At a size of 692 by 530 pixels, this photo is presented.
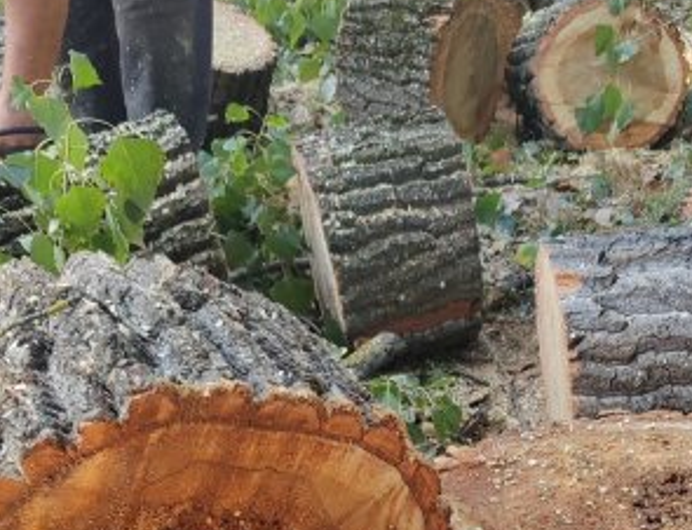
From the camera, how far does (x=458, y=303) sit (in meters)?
3.46

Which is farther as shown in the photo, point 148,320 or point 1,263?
point 1,263

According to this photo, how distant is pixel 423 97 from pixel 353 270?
56.2 inches

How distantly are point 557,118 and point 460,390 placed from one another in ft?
5.44

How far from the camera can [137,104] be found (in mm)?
3925

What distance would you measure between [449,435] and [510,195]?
60.5 inches

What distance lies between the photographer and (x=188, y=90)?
3953 millimetres

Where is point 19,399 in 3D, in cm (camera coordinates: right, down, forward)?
(-39, 16, 169)

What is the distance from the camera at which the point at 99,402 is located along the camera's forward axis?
1615 millimetres

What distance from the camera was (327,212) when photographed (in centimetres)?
333

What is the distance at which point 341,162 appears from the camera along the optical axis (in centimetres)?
342

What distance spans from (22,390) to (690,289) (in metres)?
1.37

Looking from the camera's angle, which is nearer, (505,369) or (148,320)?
(148,320)

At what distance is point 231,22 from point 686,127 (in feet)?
5.65

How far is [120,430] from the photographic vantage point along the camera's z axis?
5.05 feet

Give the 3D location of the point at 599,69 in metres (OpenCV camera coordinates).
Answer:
(0.89, -0.69, 4.76)

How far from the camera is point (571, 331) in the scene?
8.34 feet

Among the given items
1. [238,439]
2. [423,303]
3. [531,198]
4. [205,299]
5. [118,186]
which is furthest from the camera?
[531,198]

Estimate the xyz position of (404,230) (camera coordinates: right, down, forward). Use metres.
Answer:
(0.14, -0.08, 3.36)

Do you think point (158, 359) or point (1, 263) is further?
point (1, 263)

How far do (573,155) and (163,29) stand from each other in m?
1.62

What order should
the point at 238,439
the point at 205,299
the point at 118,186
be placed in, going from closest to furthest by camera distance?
1. the point at 238,439
2. the point at 205,299
3. the point at 118,186

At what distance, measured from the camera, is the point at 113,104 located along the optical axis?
421 centimetres
